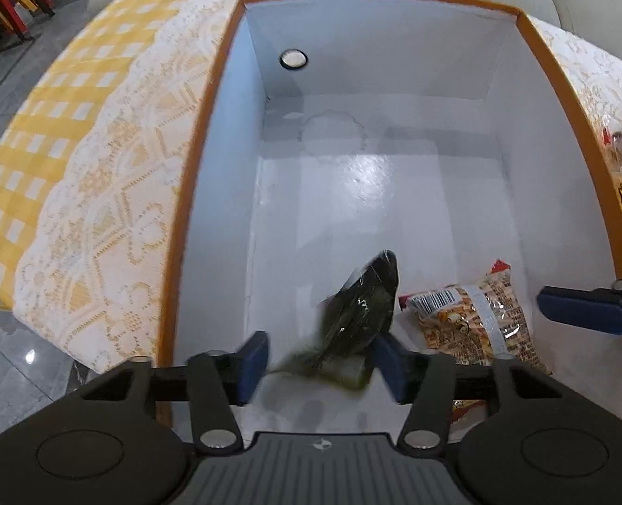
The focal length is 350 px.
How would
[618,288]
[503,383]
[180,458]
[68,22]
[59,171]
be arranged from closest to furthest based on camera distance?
[180,458], [503,383], [618,288], [59,171], [68,22]

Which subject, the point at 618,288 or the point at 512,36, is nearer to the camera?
the point at 618,288

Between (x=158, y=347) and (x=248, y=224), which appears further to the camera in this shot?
(x=248, y=224)

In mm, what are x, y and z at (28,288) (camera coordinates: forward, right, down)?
(256, -279, 34)

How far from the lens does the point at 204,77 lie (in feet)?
1.033

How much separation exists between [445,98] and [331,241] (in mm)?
173

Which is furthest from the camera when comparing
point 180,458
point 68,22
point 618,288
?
point 68,22

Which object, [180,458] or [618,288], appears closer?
[180,458]

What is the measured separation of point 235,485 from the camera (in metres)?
0.046

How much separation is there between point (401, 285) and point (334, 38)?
0.191m

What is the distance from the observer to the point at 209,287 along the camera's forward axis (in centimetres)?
16.5

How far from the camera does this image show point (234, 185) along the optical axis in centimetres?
20.8

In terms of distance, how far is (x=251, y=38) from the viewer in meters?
0.223

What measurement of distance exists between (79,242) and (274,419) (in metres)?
0.228

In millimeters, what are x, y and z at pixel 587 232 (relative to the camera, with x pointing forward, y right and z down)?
(145, 150, -12)

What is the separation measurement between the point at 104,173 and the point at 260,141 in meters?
0.160

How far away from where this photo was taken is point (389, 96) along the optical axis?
10.99 inches

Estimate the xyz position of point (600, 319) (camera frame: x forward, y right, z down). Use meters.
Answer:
(0.101, 0.115, 0.026)

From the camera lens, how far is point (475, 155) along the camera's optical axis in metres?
0.255

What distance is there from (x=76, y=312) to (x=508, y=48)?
411mm

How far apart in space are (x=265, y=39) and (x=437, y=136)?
0.159 metres

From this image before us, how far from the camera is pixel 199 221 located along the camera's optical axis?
0.152m

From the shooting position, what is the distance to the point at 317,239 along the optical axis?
24.3cm
